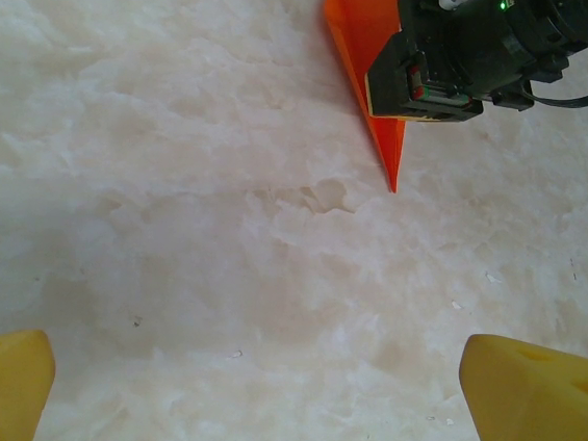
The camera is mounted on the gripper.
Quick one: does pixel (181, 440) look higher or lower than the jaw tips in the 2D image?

Lower

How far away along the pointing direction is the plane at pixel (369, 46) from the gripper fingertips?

Around 29.5 cm

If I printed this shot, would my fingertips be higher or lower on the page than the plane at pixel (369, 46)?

Lower

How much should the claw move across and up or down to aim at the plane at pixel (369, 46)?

Right: 9.4 cm, then up: 4.1 cm

